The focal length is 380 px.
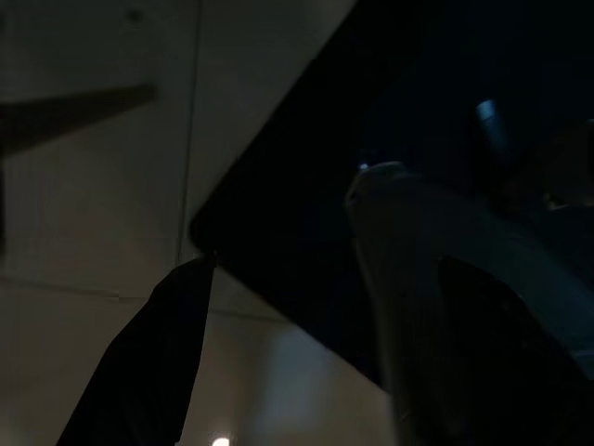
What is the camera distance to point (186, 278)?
0.094 m

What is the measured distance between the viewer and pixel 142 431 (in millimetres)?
67

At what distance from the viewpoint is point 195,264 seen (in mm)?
101
